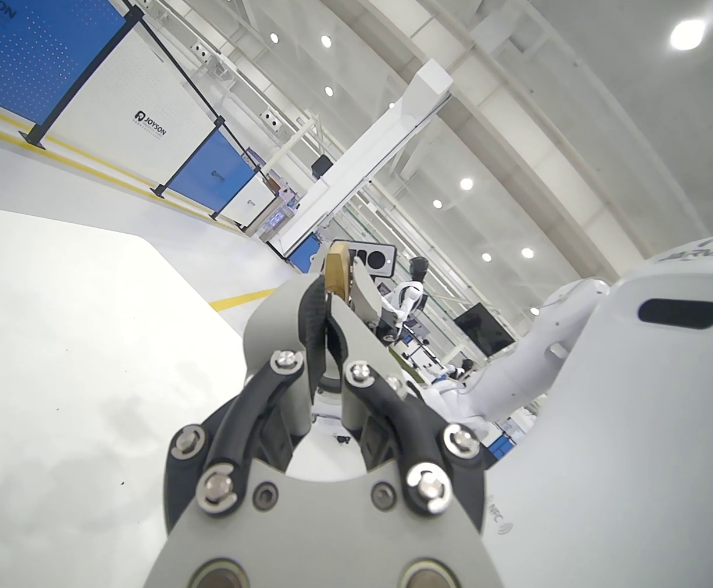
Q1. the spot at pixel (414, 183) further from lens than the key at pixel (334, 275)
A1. Yes

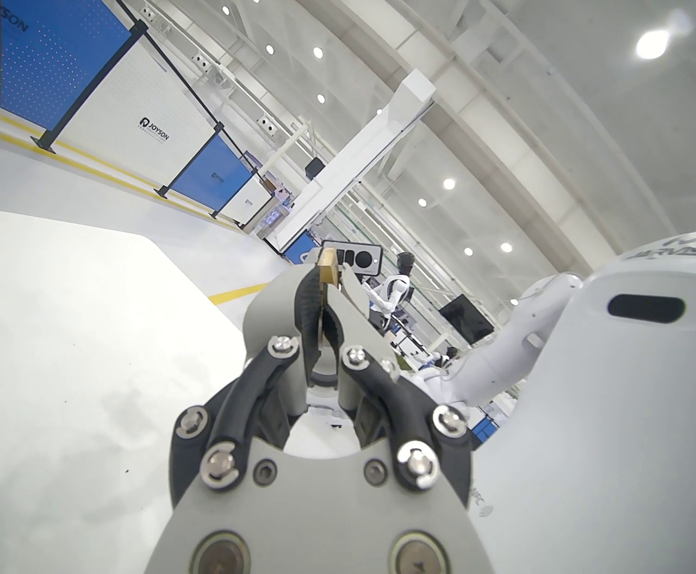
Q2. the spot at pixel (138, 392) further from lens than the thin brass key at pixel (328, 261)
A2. Yes

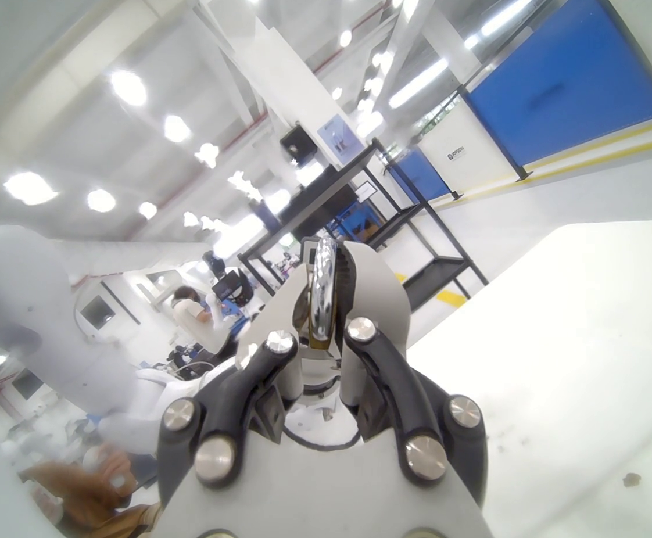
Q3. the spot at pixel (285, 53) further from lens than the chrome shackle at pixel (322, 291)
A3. Yes

